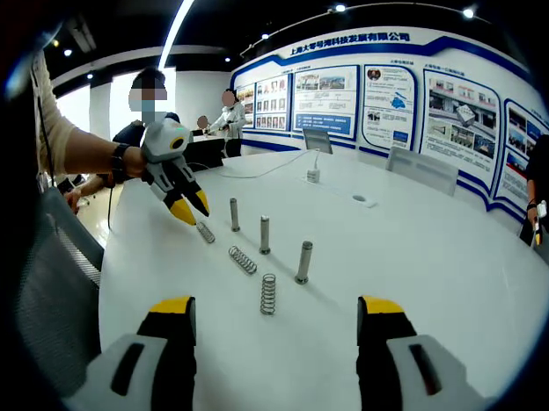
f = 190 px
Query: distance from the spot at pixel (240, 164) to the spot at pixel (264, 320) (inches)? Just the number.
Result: 27.4
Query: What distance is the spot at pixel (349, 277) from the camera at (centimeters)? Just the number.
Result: 22.0
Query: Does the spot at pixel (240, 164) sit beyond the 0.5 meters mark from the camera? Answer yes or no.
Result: yes
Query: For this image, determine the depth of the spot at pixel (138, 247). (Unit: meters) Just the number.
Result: 0.252
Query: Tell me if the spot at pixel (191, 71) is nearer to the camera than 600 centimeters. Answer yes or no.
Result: yes
